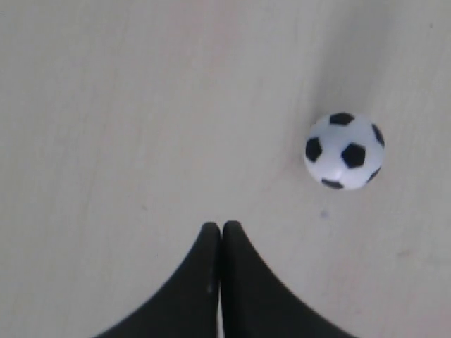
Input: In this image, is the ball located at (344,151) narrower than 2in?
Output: yes
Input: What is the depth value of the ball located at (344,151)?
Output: about 14.6cm
